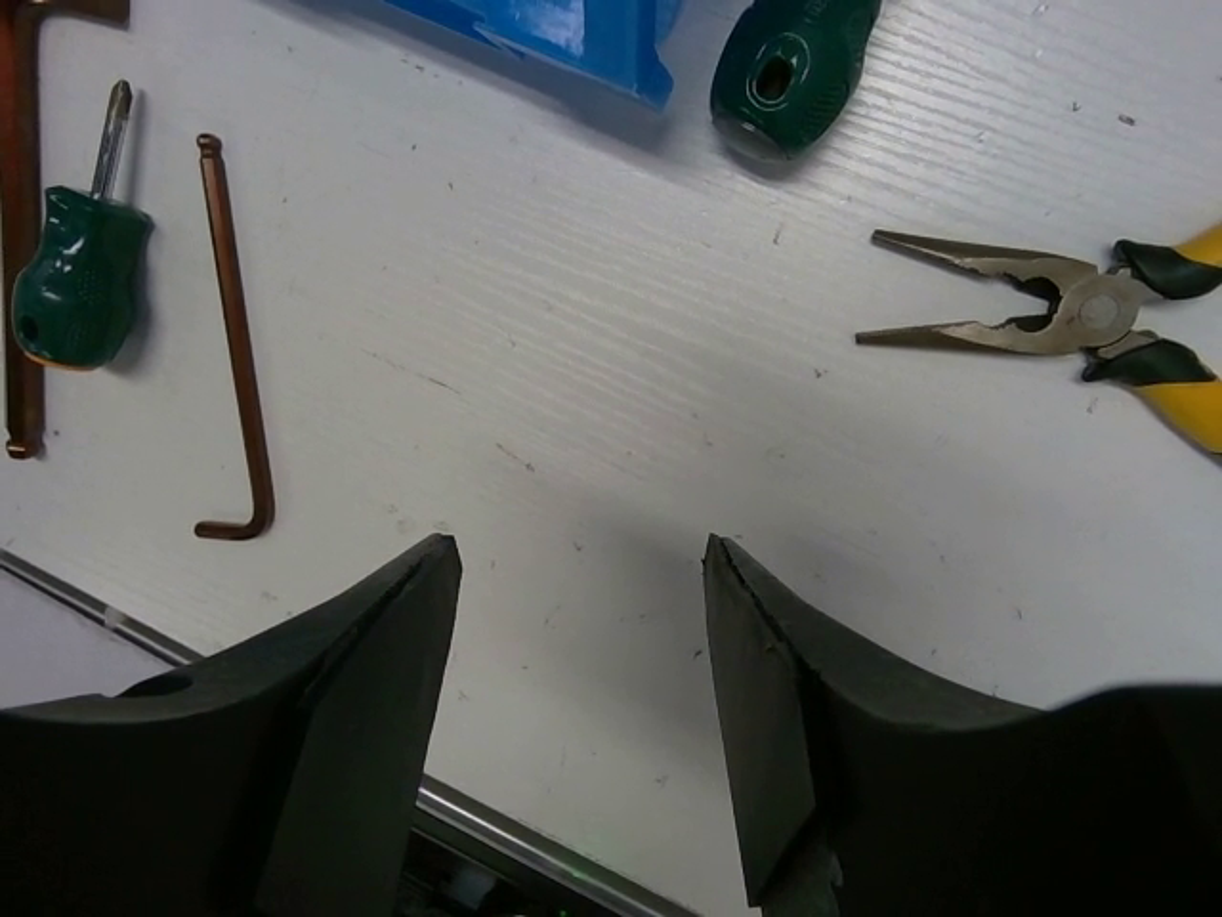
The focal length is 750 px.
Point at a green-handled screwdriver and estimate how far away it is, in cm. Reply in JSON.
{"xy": [791, 65], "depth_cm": 17.4}
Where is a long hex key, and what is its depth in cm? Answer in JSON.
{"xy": [210, 144], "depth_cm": 24.5}
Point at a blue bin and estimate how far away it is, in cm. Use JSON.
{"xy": [604, 39], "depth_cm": 15.7}
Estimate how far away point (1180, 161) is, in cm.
18.8
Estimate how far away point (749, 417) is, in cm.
23.2
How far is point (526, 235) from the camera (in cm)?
23.3
